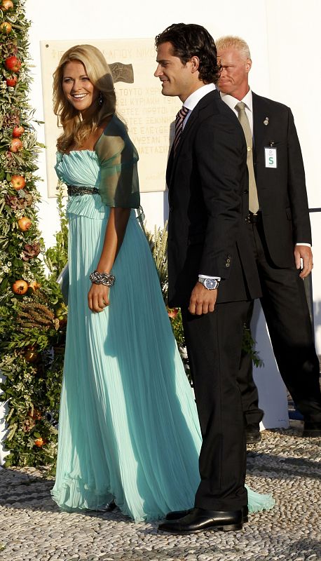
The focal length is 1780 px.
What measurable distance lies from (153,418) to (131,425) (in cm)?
11

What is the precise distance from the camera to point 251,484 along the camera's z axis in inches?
338

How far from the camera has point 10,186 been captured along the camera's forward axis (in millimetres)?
9684

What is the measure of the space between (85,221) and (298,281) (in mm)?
2771

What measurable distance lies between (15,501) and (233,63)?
304cm

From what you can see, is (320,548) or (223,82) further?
(223,82)

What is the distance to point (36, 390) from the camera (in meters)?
9.73

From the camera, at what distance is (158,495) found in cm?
746

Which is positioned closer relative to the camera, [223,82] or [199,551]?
[199,551]

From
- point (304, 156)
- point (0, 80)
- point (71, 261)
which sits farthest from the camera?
point (304, 156)

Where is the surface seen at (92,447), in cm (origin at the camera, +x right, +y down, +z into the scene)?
(-30, 74, 783)

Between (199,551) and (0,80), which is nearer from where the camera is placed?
(199,551)

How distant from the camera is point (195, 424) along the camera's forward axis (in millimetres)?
7846

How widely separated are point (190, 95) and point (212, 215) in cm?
60

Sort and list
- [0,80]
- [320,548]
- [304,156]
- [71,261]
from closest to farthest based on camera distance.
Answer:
[320,548] < [71,261] < [0,80] < [304,156]

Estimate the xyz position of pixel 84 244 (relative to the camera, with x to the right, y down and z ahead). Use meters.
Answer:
(-0.33, -0.16, 7.65)

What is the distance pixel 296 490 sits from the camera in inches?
328

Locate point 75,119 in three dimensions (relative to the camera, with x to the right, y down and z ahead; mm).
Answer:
(-372, -703, 7771)

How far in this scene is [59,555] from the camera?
6667 mm

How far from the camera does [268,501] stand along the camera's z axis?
7695 mm

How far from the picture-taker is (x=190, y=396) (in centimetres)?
793

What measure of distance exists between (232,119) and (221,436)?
1.21m

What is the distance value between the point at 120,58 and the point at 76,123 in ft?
9.60
